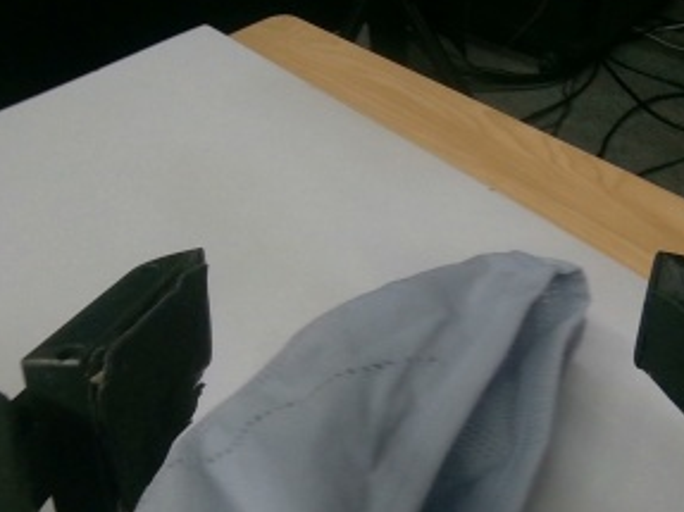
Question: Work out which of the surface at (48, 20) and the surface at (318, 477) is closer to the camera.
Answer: surface at (318, 477)

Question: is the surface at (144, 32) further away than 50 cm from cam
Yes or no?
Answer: yes

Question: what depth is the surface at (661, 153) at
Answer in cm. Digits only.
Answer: 128.9

